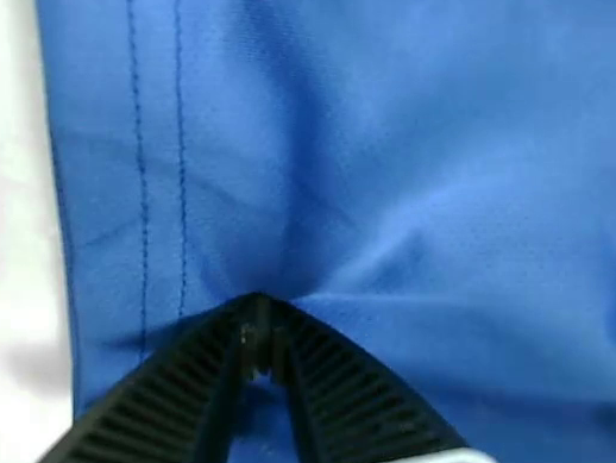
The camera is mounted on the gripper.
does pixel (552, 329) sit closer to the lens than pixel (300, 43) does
no
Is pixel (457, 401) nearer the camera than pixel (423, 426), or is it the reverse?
pixel (423, 426)
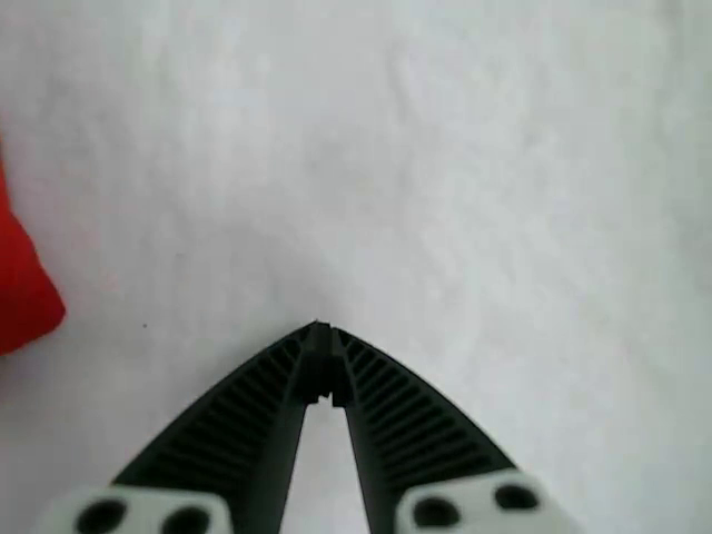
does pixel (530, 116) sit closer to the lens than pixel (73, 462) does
yes
